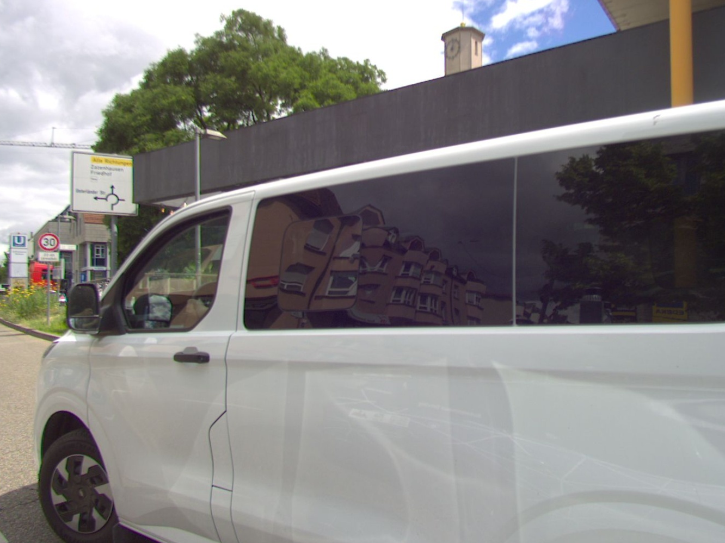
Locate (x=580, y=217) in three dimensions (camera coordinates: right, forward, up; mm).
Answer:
(613, 1483, 148)

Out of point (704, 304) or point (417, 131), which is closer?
point (704, 304)

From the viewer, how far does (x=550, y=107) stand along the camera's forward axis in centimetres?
143

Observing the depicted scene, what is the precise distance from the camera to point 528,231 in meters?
1.55

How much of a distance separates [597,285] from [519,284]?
23 cm

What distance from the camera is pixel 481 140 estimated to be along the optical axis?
69.0 inches

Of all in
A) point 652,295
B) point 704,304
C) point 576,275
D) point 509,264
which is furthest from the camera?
point 509,264

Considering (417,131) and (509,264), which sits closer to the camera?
(509,264)

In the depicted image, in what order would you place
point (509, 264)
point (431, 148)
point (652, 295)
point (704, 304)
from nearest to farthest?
point (704, 304) < point (652, 295) < point (509, 264) < point (431, 148)

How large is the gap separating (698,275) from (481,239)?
61 cm

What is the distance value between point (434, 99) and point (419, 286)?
2.02ft

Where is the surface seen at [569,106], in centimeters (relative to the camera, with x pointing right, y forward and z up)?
(60, 153, 46)

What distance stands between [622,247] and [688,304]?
0.21 meters

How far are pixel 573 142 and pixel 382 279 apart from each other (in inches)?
30.0

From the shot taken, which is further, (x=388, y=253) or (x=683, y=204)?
(x=388, y=253)

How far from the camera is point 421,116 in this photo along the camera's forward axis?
1809 millimetres

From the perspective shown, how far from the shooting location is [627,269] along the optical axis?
4.59ft

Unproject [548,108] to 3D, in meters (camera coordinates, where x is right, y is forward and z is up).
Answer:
(0.53, 1.51, 0.45)

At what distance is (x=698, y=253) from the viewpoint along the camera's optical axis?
134 cm

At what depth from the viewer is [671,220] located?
135 centimetres

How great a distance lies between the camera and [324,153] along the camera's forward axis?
6.98 ft

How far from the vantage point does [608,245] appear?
1408 mm

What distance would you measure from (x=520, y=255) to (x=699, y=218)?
18.8 inches
